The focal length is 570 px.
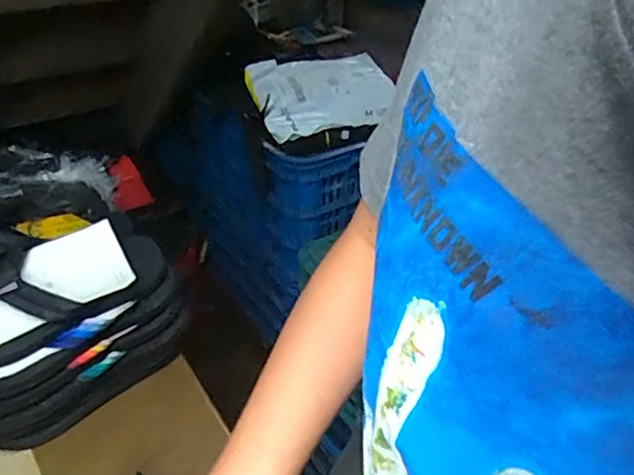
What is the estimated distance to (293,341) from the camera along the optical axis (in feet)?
1.201

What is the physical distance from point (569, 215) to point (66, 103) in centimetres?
152.5

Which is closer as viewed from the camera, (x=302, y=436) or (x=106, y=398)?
(x=302, y=436)

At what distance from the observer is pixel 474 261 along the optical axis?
0.660 ft

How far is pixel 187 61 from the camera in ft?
4.662

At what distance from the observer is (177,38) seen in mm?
1341

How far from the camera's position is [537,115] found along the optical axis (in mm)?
196

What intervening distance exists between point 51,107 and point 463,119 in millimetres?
1470

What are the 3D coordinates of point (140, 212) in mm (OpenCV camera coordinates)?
(-437, -62, 1406)

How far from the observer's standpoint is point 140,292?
621 mm

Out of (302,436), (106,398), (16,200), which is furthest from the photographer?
(16,200)

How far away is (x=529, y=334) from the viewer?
18.4 centimetres

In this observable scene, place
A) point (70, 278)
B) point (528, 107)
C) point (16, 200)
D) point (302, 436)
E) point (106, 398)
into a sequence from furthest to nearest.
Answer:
point (16, 200), point (106, 398), point (70, 278), point (302, 436), point (528, 107)

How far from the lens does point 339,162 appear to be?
1.087 meters

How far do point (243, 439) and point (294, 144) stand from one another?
81.5 cm

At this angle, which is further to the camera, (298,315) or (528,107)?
(298,315)

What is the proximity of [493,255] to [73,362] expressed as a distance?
20.55 inches

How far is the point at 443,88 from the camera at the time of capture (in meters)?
0.234

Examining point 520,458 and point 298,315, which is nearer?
point 520,458

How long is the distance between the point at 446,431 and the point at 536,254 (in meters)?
0.072

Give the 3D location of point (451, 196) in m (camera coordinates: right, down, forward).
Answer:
(0.051, -0.016, 0.214)

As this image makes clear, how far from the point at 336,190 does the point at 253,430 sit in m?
0.806

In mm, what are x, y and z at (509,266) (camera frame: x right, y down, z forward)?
(66, 10, 195)
